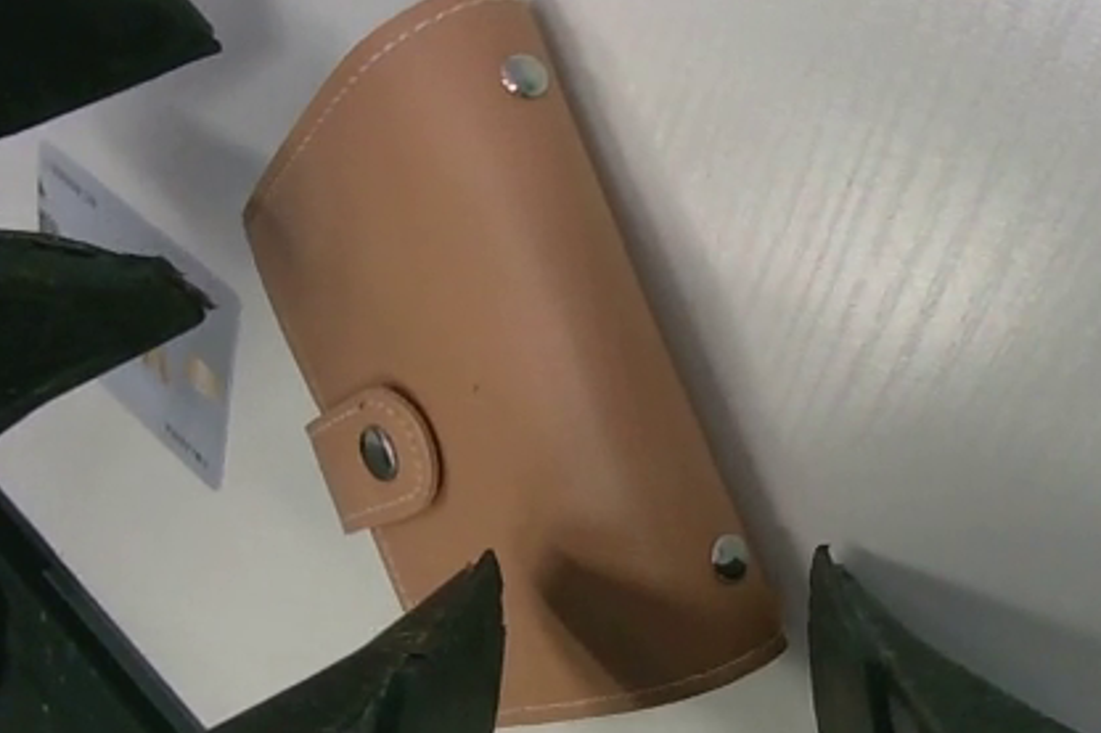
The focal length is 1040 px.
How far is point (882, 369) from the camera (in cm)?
13.7
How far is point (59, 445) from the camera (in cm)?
29.3
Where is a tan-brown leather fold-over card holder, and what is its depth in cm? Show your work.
Position in the image: (435, 236)
Edge pixels: (348, 57), (619, 709)
Apparent size = √((619 − 348)² + (709 − 57)²) = 706 px
Physical size ≈ 10.4 cm
Distance from the camera = focal length × physical size ÷ apparent size = 1040 × 10.4 ÷ 706 = 15.3 cm
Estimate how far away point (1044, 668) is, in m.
0.135
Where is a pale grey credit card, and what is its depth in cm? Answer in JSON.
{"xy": [176, 387], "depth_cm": 24.6}
